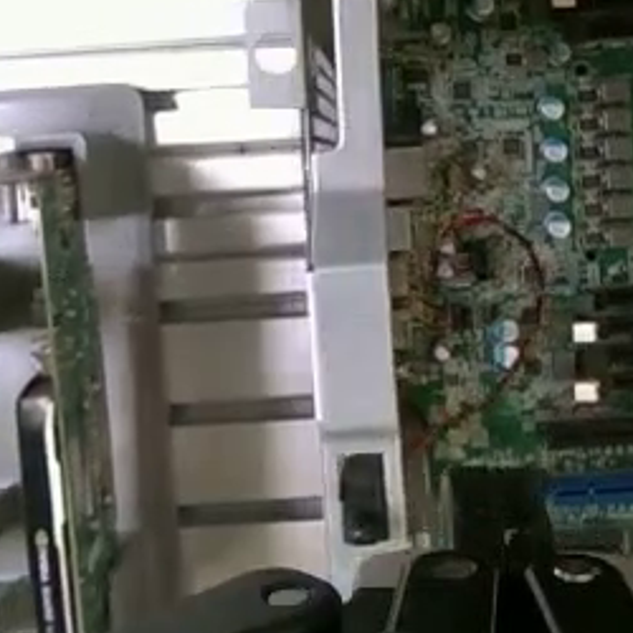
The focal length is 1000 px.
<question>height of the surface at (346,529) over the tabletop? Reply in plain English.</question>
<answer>Its height is 16.7 centimeters.</answer>
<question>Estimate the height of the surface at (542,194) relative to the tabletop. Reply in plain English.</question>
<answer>It's 1.6 centimeters up.</answer>
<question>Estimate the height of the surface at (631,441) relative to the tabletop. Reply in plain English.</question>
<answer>Its height is 1.7 centimeters.</answer>
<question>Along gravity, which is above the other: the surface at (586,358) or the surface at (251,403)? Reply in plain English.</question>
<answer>It's the surface at (586,358).</answer>
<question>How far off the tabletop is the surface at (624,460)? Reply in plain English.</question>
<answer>Its height is 1.6 centimeters.</answer>
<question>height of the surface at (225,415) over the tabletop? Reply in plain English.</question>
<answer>Its height is 0.0 centimeters.</answer>
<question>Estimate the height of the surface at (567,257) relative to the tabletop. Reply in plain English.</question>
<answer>It's 1.6 centimeters up.</answer>
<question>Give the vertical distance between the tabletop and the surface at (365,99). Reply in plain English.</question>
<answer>Its height is 15.1 centimeters.</answer>
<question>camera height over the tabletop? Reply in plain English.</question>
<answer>It's 37.5 centimeters up.</answer>
